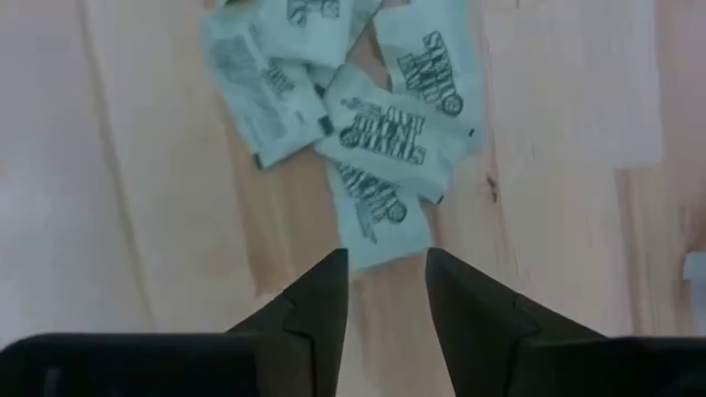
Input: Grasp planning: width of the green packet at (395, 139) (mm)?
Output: 33
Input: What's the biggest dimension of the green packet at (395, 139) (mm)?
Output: 58
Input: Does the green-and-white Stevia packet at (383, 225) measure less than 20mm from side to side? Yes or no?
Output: no
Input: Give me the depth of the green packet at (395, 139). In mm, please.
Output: 142
